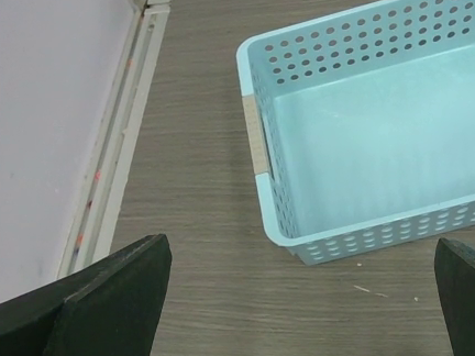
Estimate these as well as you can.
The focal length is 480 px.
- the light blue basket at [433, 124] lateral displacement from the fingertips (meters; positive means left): -0.12
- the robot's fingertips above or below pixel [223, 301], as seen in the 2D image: above
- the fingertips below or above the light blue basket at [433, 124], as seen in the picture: below
